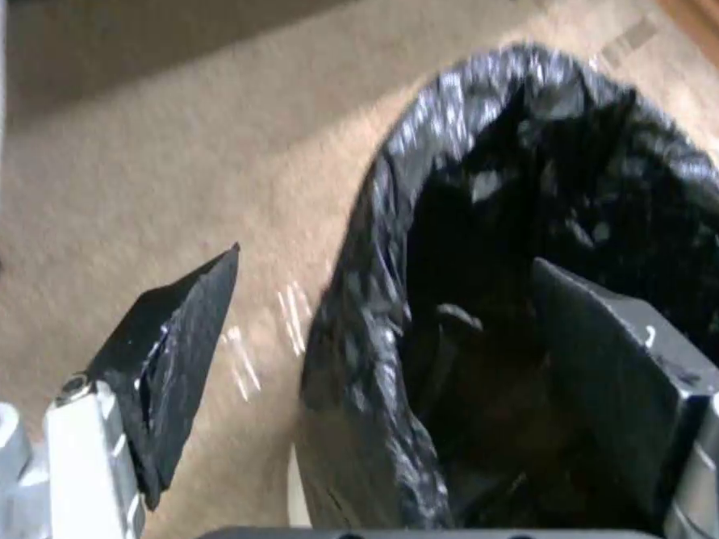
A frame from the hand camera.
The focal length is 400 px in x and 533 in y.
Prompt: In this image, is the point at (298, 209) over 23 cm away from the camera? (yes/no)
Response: yes

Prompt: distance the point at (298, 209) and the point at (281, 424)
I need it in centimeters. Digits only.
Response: 18.8

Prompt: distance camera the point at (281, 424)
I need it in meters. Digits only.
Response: 0.369

